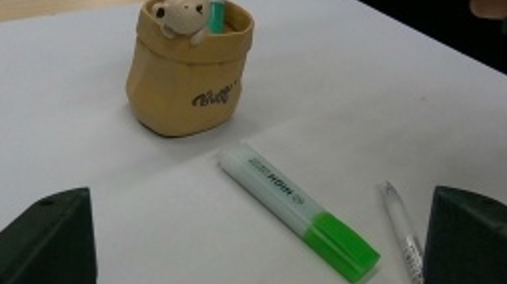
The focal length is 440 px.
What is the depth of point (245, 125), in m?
0.342
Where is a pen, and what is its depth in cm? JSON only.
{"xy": [327, 235], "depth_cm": 25.2}
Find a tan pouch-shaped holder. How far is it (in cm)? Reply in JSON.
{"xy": [183, 81], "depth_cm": 28.2}
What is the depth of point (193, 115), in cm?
30.0
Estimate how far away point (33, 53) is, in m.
0.364
